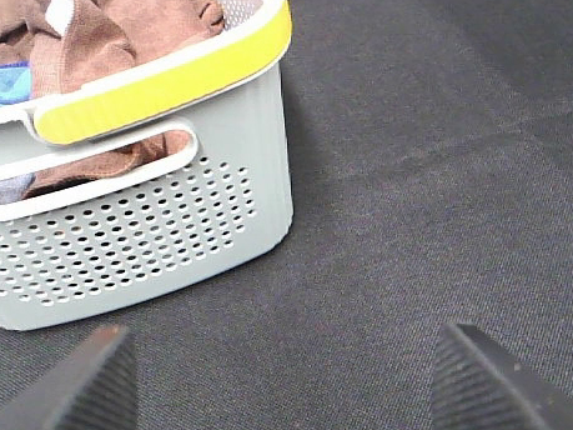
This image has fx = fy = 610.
Question: Point to a grey perforated basket.
Answer: (122, 246)

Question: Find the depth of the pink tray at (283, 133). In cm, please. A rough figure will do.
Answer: I can't answer that: there isn't a pink tray in the photo.

